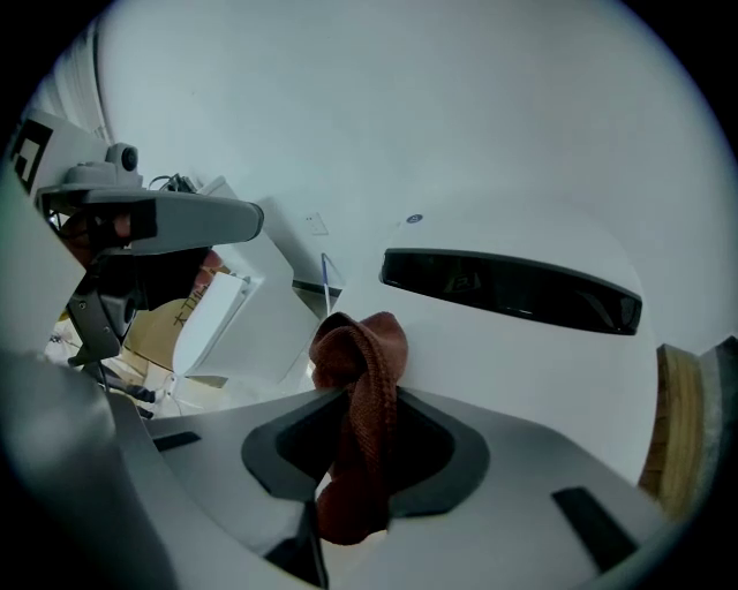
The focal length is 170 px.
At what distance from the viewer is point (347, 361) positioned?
0.354 feet

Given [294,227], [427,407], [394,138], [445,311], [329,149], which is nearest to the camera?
[427,407]

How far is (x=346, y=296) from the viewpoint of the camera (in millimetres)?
209

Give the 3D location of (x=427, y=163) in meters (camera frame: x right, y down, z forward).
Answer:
(0.103, -0.241, 0.255)

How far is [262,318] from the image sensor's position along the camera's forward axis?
56.2 centimetres

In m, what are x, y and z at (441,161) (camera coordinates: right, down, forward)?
(0.124, -0.237, 0.242)

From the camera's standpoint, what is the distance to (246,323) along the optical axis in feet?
1.67

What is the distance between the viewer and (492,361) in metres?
0.12

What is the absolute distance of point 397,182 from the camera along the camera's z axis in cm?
31.1

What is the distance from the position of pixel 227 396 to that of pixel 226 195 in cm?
102.9

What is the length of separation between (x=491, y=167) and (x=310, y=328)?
83.6cm

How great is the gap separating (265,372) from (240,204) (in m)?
0.75

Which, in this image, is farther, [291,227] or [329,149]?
[291,227]

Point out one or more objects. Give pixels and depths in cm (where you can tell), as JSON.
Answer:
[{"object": "toilet shell", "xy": [518, 370], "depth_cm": 10.8}, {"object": "cloth", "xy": [361, 382]}]

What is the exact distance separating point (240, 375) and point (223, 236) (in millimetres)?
706

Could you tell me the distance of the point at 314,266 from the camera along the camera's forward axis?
762 millimetres

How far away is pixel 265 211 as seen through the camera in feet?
1.88
